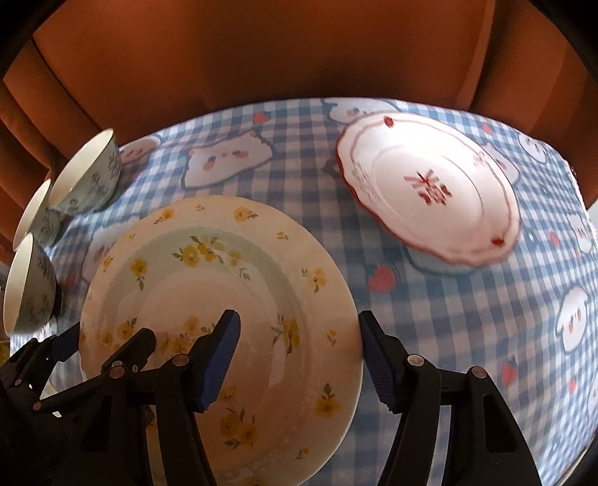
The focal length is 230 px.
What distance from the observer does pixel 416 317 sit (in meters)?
0.138

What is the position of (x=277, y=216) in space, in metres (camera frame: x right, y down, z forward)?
(-0.011, -0.022, 0.124)

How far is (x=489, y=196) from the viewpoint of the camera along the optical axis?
0.515 feet

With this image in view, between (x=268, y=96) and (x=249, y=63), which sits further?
(x=268, y=96)

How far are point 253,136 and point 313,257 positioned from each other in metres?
0.194

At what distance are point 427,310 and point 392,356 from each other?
0.283 feet

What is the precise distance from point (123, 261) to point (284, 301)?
118mm

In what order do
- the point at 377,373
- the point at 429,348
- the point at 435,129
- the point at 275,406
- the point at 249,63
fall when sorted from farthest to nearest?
the point at 249,63 → the point at 435,129 → the point at 429,348 → the point at 275,406 → the point at 377,373

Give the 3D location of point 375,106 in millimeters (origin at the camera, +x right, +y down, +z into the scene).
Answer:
(102, -195, 241)

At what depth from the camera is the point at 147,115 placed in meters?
0.247

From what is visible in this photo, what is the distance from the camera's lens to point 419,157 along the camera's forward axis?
191 millimetres

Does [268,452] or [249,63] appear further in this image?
[249,63]

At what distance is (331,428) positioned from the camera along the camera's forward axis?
7.8 cm

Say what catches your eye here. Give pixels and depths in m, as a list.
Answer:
- checked tablecloth [467,337]: 0.126 m

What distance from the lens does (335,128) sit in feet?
0.761

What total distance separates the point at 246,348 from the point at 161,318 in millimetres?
63

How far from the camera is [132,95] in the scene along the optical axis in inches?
8.01

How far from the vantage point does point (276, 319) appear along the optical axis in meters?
0.116
